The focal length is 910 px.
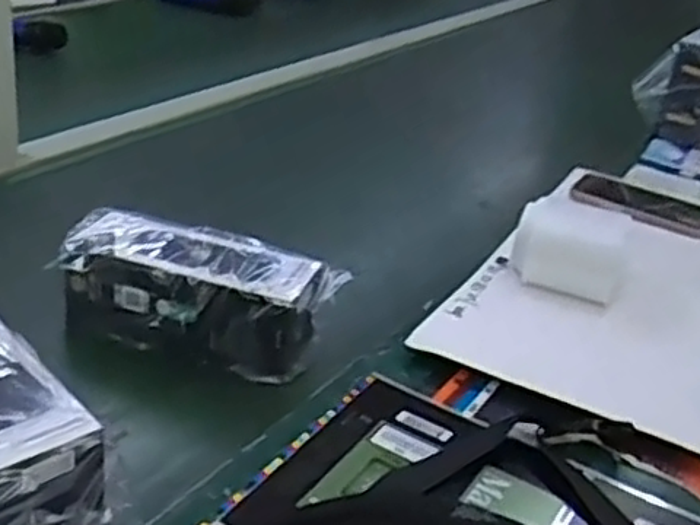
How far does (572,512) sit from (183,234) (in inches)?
15.11

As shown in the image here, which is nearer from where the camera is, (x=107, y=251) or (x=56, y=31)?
(x=107, y=251)

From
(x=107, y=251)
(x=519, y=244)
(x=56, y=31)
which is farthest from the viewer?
(x=56, y=31)

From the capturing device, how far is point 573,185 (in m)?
1.164

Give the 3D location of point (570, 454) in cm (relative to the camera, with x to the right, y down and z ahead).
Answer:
(16.1, 14.0, 67.2)

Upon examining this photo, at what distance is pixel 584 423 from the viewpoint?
2.228ft

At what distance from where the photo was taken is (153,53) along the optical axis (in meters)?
2.017

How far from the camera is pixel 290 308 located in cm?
70.6

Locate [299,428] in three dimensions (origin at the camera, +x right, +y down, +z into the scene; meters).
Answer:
(-0.037, 0.120, 0.660)

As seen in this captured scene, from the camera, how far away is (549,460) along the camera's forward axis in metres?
0.657

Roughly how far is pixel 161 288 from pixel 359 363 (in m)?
0.170

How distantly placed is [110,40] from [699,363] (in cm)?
145.9

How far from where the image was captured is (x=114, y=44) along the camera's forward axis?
1976 mm

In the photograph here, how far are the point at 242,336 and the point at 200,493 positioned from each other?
16.1cm

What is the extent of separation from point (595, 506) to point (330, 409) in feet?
0.653

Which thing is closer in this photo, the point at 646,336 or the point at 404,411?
the point at 404,411

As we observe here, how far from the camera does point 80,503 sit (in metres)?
0.523

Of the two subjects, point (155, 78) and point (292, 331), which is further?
point (155, 78)

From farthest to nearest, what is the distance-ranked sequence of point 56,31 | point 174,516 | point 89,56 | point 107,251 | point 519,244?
1. point 89,56
2. point 56,31
3. point 519,244
4. point 107,251
5. point 174,516

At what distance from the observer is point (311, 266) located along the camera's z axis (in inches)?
29.56

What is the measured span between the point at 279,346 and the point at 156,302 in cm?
10.9

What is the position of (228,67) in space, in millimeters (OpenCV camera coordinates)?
(-277, -442, 2054)

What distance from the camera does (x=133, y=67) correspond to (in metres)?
2.014
